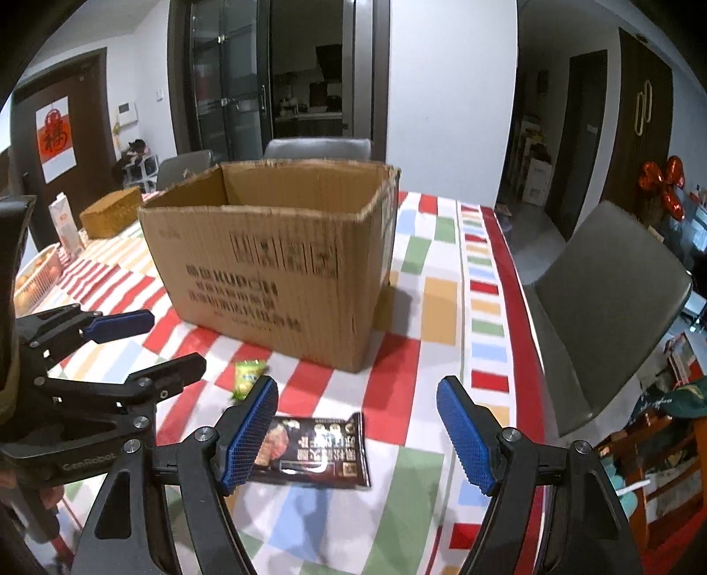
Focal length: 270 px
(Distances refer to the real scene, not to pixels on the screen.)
| dist pixel <203, 116> to pixel <169, 141> | 0.35 m |
| est. distance pixel <515, 346> to pixel <582, 214> | 2.60 m |
| pixel <324, 86>–pixel <441, 362> distance | 3.96 m |
| relative depth pixel <324, 86> wrt pixel <582, 214> | 1.01 m |
| lens-to-pixel <169, 141> distance | 1.43 m |
| pixel <203, 116> observed depth | 1.38 m |
| pixel <515, 346> observed depth | 0.27 m |
| distance camera to pixel <441, 362> | 0.26 m |
